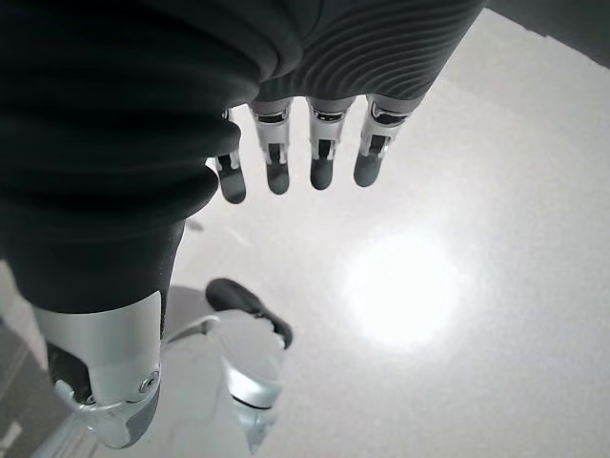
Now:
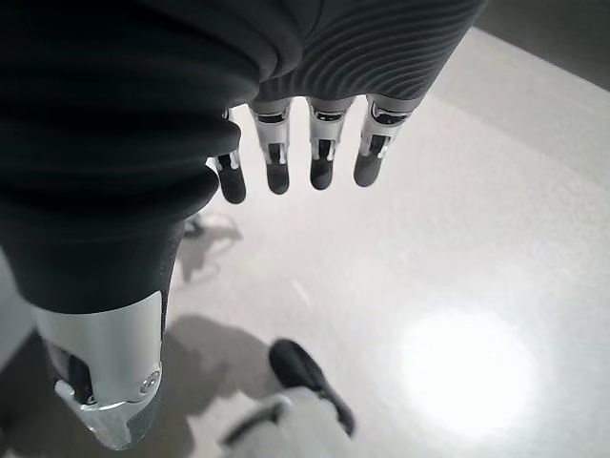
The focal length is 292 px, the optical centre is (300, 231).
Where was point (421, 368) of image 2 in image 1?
[347, 275]
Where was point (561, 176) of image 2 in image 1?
[446, 84]
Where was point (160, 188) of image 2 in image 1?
on the gripper
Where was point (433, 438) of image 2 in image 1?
[363, 329]
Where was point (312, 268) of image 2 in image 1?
[237, 207]
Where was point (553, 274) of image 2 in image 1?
[445, 173]
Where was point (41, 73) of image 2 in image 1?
on the gripper
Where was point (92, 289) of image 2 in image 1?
on the gripper
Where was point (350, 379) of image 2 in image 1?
[288, 298]
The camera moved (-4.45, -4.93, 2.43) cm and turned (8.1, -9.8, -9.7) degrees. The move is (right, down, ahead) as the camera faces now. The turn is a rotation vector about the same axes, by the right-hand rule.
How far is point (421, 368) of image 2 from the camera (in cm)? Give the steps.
Same point in image 1: (347, 275)
Lens distortion: small
Corrected for the turn = (347, 275) rotated by (-8.1, 9.8, 9.7) degrees = (390, 334)
Shift in y = 334 − 368 = -34 px
Pixels from centre = 334 − 231 = 103 px
Depth = (focal length × move down − pixels from centre × move ahead) ÷ shift = (292 × (-4.93) − 103 × 2.43) ÷ (-34) = (-1439.56 − 250.29) ÷ (-34) = -1689.85 ÷ (-34) = 49.7 cm
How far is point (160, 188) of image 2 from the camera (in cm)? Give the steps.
Same point in image 1: it moves with the camera, so can't triangulate
Estimated depth ≈ 6.0 cm
